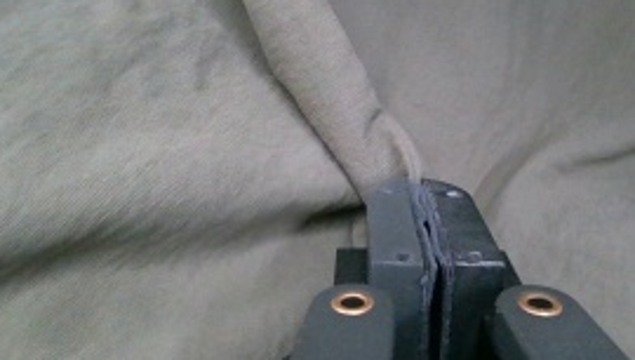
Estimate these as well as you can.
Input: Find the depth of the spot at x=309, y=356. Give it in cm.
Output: Roughly 6.3 centimeters.
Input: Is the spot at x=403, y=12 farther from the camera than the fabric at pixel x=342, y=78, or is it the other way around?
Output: The spot at x=403, y=12.
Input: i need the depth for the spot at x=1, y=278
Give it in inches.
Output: Roughly 3.8 inches.
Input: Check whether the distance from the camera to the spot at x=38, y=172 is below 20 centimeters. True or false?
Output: True.
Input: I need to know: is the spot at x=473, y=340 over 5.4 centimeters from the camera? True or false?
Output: True.
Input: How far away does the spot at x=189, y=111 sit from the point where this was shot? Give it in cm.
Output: Roughly 12.2 centimeters.
